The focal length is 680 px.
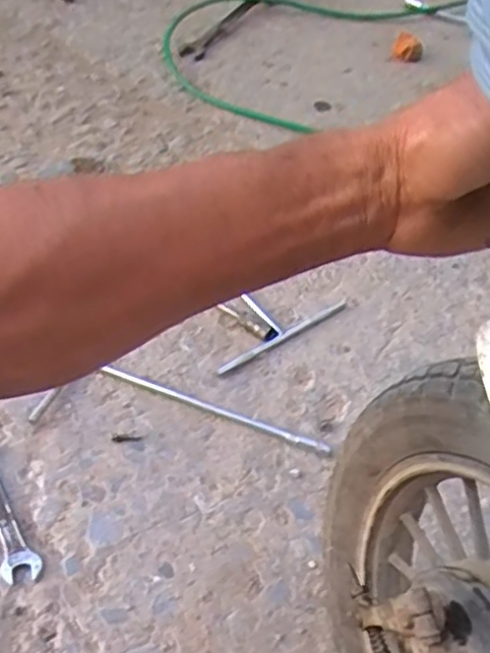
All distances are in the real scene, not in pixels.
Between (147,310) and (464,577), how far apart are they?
23.9cm

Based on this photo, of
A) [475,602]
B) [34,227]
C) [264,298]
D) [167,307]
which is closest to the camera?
[34,227]

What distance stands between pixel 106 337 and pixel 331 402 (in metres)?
0.453

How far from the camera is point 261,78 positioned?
3.628ft

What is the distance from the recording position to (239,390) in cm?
74.3

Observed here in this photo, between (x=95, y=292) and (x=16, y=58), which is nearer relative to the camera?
(x=95, y=292)

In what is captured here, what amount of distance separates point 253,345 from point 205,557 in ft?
0.817

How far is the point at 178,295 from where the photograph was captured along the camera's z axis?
316mm

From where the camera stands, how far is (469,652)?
0.378m

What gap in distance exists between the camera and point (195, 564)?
0.617m

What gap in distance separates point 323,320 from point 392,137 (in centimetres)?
50.5

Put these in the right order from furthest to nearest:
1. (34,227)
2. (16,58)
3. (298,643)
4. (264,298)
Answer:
(16,58) → (264,298) → (298,643) → (34,227)

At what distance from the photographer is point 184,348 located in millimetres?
771

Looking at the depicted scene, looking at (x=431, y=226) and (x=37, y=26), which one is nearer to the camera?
(x=431, y=226)

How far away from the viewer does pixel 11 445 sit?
2.248 ft

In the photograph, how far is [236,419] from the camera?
71.8 cm

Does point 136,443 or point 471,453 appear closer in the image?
point 471,453

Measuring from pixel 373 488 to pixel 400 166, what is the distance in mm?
252

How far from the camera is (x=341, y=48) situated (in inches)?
45.03

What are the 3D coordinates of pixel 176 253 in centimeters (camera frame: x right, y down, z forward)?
(-2.9, -3.1, 30.0)

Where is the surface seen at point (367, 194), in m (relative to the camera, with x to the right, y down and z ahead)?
(0.055, -0.059, 0.309)

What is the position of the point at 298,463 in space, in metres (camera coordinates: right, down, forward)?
(0.054, 0.140, 0.687)

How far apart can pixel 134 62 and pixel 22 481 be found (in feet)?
2.385
